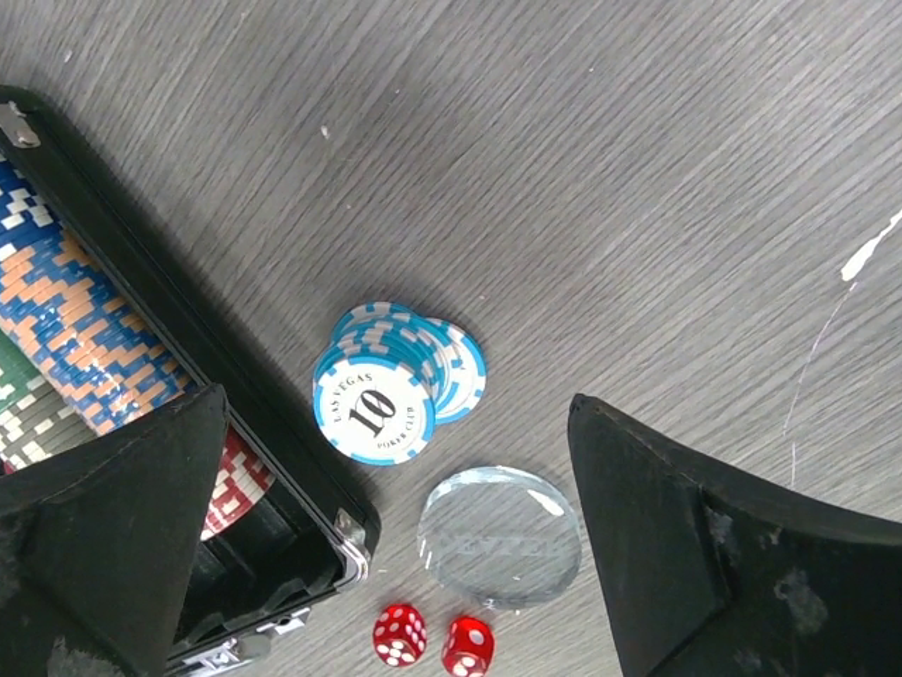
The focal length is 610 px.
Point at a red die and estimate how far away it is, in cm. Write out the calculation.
Position in the image: (399, 631)
Opposite edges: (374, 635), (426, 635)
Apparent size = 426 - 374 = 52 px
Real size ≈ 2.2 cm
Depth = focal length · real size / apparent size = 610 · 2.2 / 52 = 25.8 cm
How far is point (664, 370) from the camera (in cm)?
20.1
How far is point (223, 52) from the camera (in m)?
0.189
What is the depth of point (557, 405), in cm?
21.4
